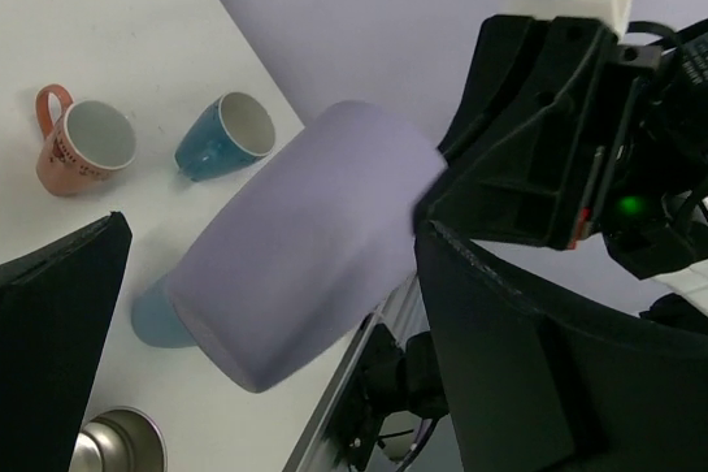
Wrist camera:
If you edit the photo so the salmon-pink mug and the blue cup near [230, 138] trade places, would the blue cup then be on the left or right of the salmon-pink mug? left
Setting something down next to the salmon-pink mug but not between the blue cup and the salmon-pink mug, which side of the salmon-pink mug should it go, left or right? left
